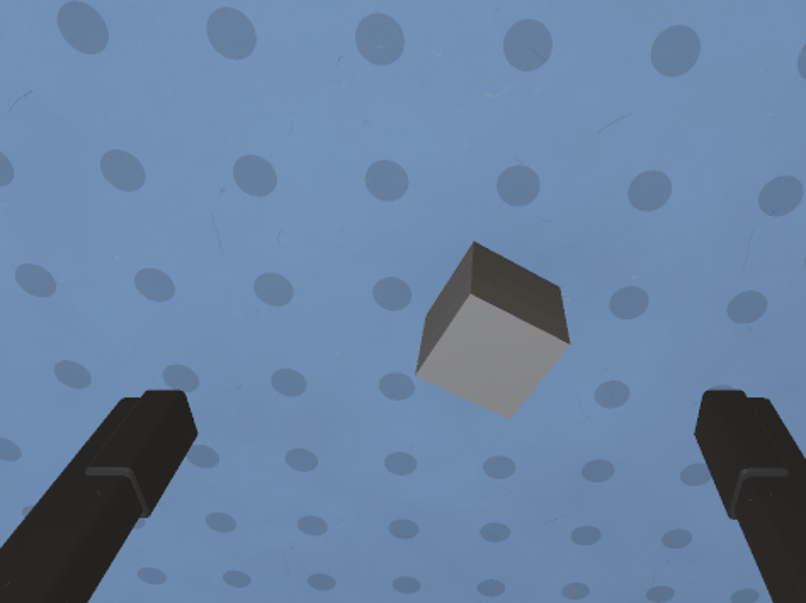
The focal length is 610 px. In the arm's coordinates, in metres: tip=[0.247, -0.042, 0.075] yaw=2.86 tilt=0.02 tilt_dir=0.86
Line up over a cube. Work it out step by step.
Cube: at (492, 332)
Going straight down, the gripper lands at: (451, 338)
Offset right in the image ≈ 0.010 m
Offset up in the image ≈ 0.002 m
Image right, in the arm's axes = (cos(yaw), sin(yaw)) = (cos(2.86), sin(2.86)) = (-0.961, 0.278)
Image up, in the arm's axes = (-sin(yaw), cos(yaw)) = (-0.278, -0.961)
Move = offset right × image right + offset up × image up = 0.010 × (-0.961, 0.278) + 0.002 × (-0.278, -0.961) = (-0.010, 0.001) m
New position = tip + move = (0.247, -0.042) + (-0.010, 0.001) = (0.237, -0.041) m
Distance to move = √((-0.010)² + 0.001²) = 0.010 m
Lined up to begin with (within 0.02 m)? 0.010 < 0.02, so yes
